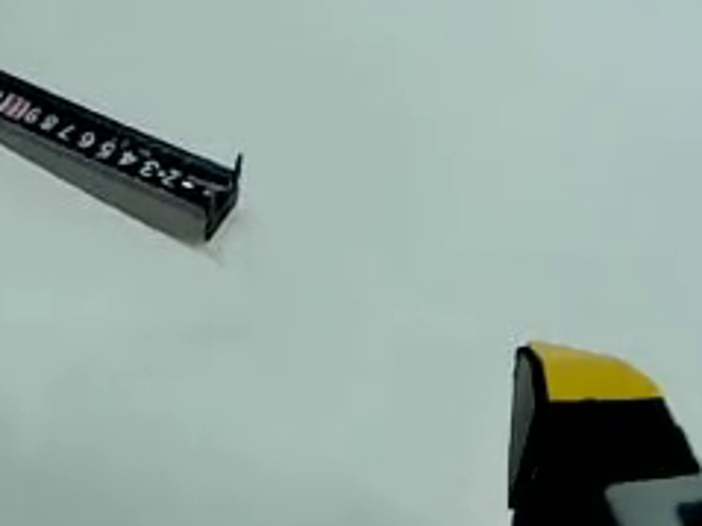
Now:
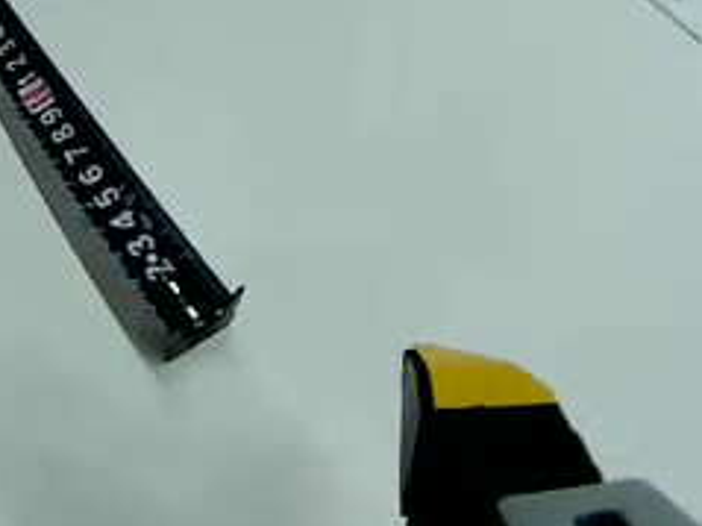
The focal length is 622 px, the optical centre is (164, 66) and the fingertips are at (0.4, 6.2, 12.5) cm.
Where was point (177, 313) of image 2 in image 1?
[202, 197]
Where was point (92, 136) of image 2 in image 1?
[72, 114]
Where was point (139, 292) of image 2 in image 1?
[170, 197]
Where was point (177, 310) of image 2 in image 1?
[200, 195]
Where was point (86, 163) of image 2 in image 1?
[78, 134]
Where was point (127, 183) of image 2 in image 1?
[117, 135]
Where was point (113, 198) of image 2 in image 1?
[111, 148]
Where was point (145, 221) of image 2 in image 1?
[144, 153]
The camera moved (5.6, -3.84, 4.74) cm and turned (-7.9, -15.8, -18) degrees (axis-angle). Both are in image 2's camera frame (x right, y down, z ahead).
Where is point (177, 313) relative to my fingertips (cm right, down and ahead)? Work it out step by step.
Match in image 1: (202, 197)
Lens distortion: small
Corrected for the turn = (202, 197) rotated by (7.9, 15.8, 18) degrees = (345, 147)
Parallax in x = 345 - 177 = 168 px
Pixels from centre = 345 - 164 = 181 px
Depth = (focal length * move right - pixels from centre * move ahead) / parallax = (622 * 5.6 - 181 * 4.74) / 168 = (3483.2 - 857.94) / 168 = 2625.26 / 168 = 15.6 cm
Right of the camera ~ 0.3 cm
Down from the camera ~ 6.6 cm
From the fingertips = (right, down, depth) - fingertips = (0.3, 6.6, 15.6) - (0.4, 6.2, 12.5) = (-0.1, 0.4, 3.1) cm
Is that point where the fingertips would close? no
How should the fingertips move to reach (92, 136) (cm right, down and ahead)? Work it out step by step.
Match in image 1: (72, 114)
Lens distortion: small
Corrected for the turn = (72, 114) rotated by (7.9, 15.8, 18) degrees = (245, 25)
Parallax in x = 245 - 92 = 153 px
Pixels from centre = 245 - 164 = 81 px
Depth = (focal length * move right - pixels from centre * move ahead) / parallax = (622 * 5.6 - 81 * 4.74) / 153 = (3483.2 - 383.94) / 153 = 3099.26 / 153 = 20.3 cm
Right of the camera = (x - centre x) * depth / focal length = (92 - 164) * 20.3 / 622 = -2.3 cm
Down from the camera = (y - centre y) * depth / focal length = (136 - 66) * 20.3 / 622 = 2.3 cm
From the fingertips = (right, down, depth) - fingertips = (-2.3, 2.3, 20.3) - (0.4, 6.2, 12.5) = (-2.7, -3.9, 7.8) cm
Is that point where the fingertips would close? no
